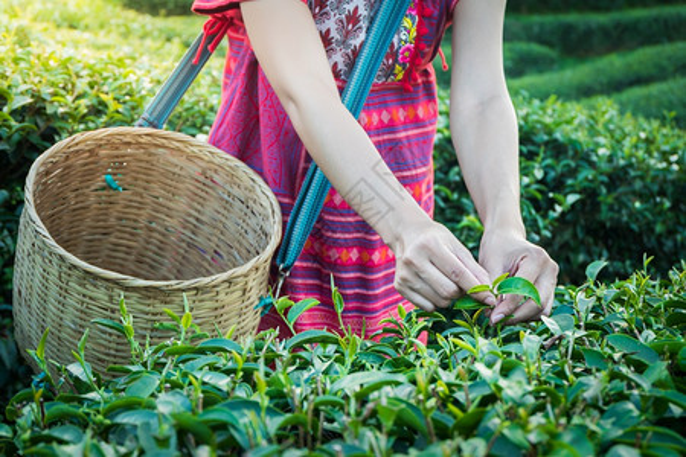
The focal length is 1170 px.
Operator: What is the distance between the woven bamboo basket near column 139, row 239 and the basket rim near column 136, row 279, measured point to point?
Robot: Approximately 40.2 cm.
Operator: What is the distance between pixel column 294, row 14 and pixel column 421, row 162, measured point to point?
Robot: Approximately 35.7 cm.
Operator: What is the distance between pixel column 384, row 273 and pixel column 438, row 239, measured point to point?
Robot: Approximately 33.9 cm.
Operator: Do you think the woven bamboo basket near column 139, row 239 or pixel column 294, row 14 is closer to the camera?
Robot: Pixel column 294, row 14.
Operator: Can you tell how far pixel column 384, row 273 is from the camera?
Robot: Approximately 174.8 cm.
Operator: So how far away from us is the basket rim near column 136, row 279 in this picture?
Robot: Approximately 144.2 cm.
